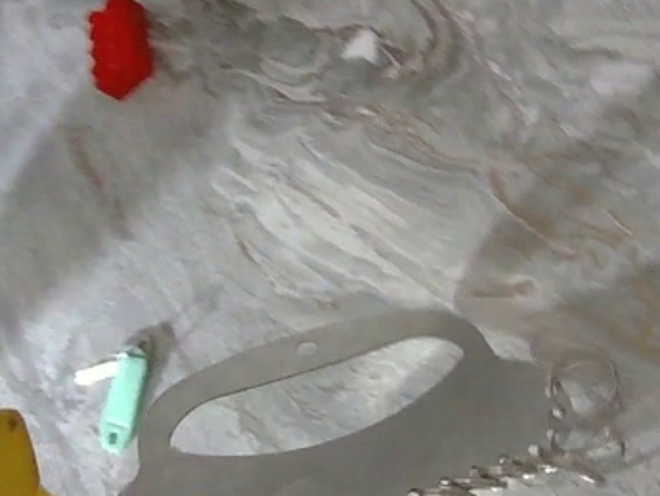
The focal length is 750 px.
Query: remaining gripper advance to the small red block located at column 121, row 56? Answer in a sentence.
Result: Along where the gripper points, the separation between its tips and the small red block located at column 121, row 56 is 361 millimeters.
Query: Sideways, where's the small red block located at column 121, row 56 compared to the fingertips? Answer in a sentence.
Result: The lateral move that lines the hand up with the small red block located at column 121, row 56 is 163 millimeters to the left.
